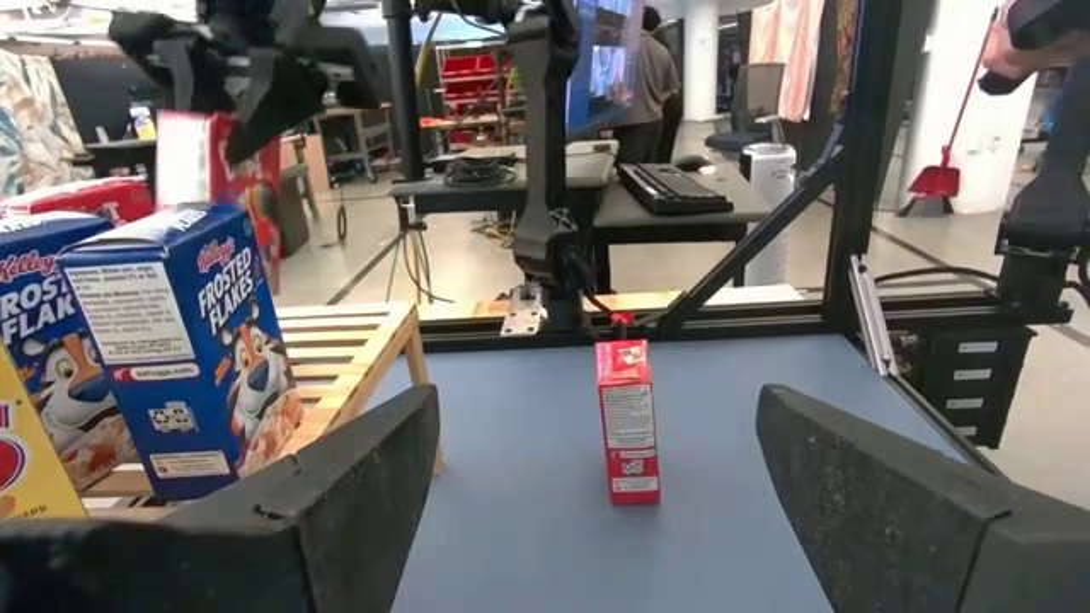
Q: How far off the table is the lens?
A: 34.1 centimetres
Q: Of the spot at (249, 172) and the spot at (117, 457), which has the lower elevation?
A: the spot at (117, 457)
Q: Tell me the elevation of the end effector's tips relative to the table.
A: 27.7 centimetres
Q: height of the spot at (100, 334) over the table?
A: 25.8 centimetres
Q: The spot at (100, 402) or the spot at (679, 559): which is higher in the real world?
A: the spot at (100, 402)
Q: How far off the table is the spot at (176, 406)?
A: 22.3 centimetres
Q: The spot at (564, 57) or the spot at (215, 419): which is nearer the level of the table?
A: the spot at (215, 419)
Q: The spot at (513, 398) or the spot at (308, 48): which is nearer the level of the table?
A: the spot at (513, 398)
